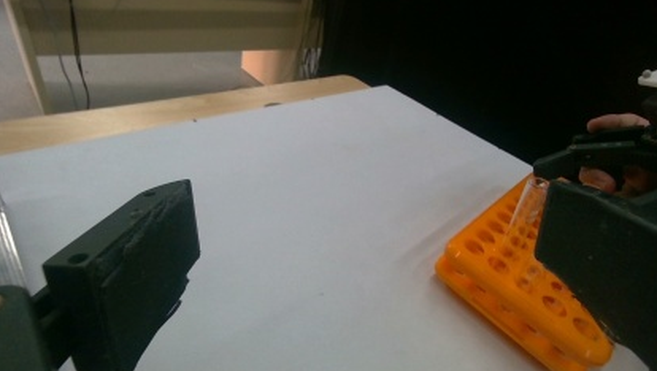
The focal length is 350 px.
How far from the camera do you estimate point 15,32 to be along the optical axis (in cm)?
122.8

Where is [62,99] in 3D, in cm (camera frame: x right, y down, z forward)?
(-109.2, -35.5, 140.7)

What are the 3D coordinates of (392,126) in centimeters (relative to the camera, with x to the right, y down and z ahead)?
(10.2, -9.4, 54.7)

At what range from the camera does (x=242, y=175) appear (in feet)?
1.22

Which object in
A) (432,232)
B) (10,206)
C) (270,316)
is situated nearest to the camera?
(270,316)

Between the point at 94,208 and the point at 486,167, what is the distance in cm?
48.1

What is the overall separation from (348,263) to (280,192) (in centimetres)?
10.9

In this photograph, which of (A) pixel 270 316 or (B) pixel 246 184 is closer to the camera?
(A) pixel 270 316

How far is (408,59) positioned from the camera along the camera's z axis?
4.460 feet

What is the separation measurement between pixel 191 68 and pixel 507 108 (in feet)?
6.22

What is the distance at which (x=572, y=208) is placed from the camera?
3.20 inches

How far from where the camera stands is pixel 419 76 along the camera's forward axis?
1.33 m

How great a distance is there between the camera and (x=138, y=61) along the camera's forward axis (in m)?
2.13

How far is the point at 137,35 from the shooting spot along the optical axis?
139.0cm

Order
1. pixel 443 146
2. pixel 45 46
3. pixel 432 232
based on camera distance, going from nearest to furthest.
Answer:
pixel 432 232 → pixel 443 146 → pixel 45 46

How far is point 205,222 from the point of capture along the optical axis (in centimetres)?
30.8

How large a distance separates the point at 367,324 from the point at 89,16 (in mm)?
1518

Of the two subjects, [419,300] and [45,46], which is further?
[45,46]

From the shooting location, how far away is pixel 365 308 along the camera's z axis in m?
0.27

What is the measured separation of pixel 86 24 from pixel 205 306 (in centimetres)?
145.5

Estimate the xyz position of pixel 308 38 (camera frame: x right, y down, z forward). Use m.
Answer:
(-0.108, -0.799, 1.871)

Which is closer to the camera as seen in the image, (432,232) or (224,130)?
(432,232)

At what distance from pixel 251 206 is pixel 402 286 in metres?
0.16
